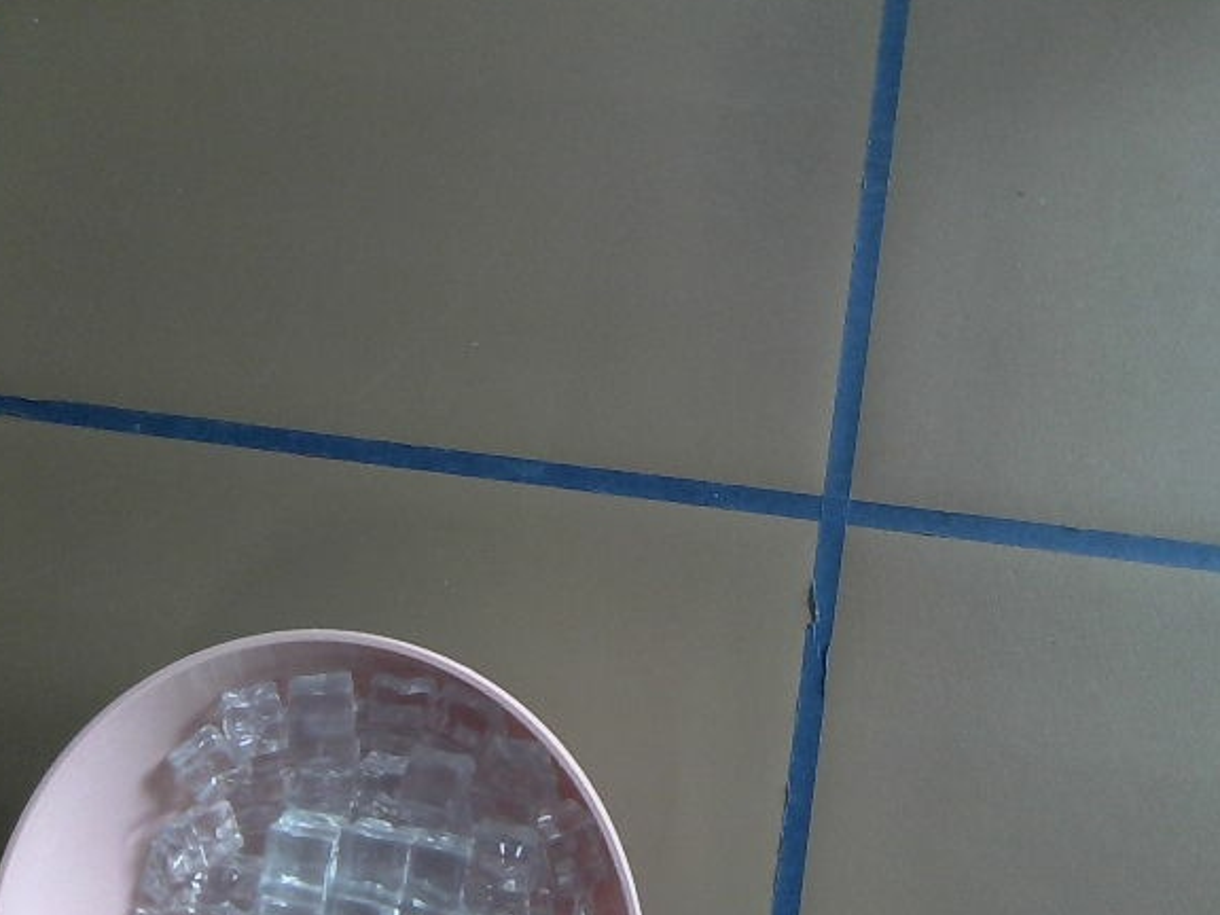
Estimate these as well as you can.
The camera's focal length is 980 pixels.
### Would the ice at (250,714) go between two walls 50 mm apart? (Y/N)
Y

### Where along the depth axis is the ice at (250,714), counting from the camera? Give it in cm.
33.7 cm

